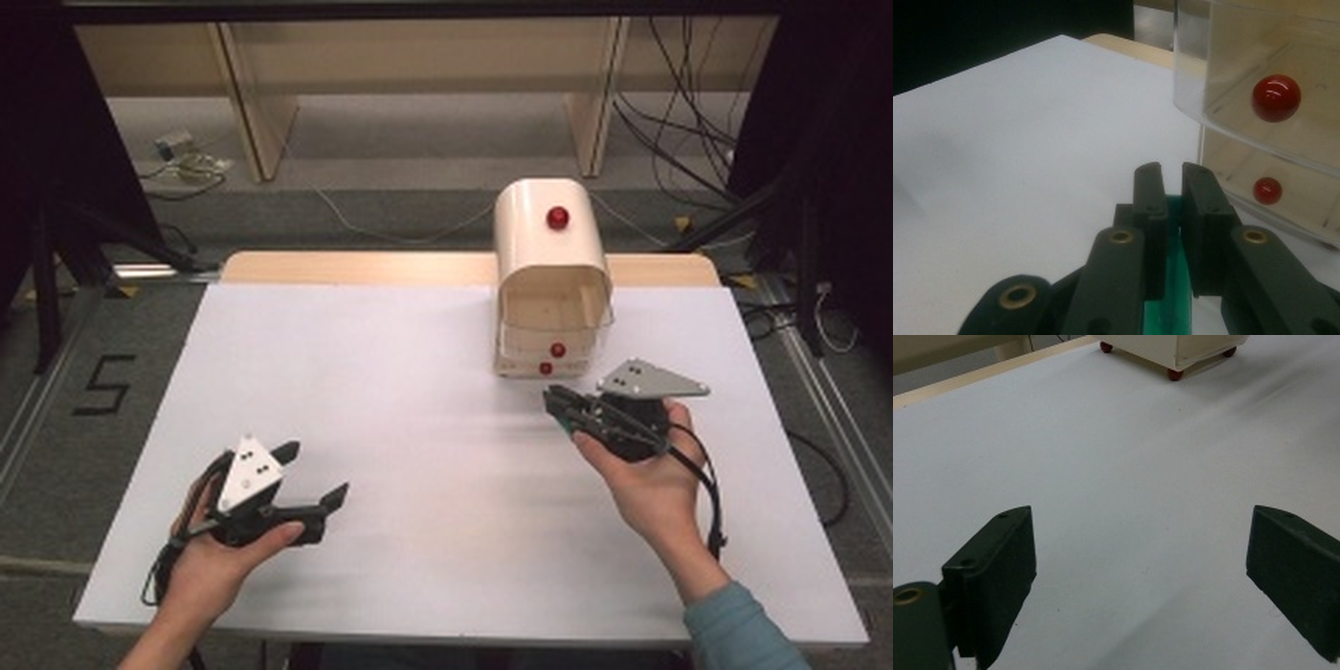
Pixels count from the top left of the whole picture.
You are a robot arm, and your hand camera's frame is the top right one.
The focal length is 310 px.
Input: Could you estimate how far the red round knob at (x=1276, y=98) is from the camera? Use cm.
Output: From where the picture was taken, the red round knob at (x=1276, y=98) is about 10.8 cm away.
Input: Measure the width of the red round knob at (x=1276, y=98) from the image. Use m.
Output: The true width of the red round knob at (x=1276, y=98) is 0.016 m.
